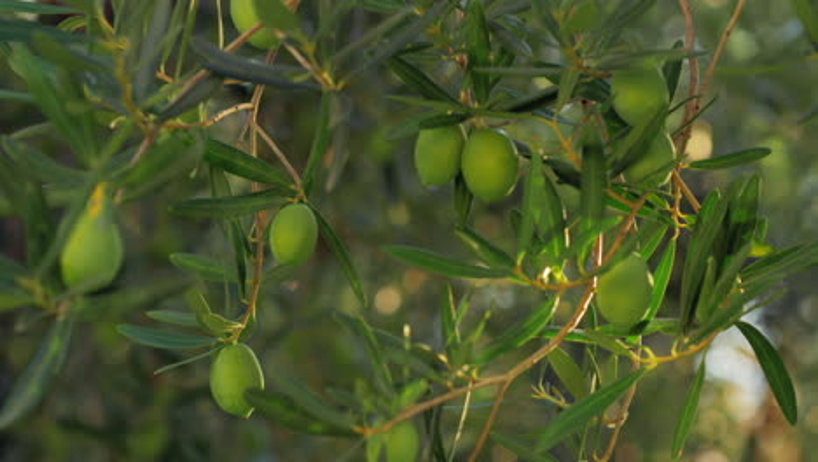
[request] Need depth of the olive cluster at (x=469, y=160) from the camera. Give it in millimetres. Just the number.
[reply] 452
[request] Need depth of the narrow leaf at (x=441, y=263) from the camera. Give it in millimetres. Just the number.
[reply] 449
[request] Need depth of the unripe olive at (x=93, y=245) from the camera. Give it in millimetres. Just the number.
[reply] 372
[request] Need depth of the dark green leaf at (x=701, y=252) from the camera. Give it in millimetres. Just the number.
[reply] 440
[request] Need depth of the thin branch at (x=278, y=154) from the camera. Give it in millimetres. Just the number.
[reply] 454
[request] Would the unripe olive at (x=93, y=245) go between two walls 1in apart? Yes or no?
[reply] yes
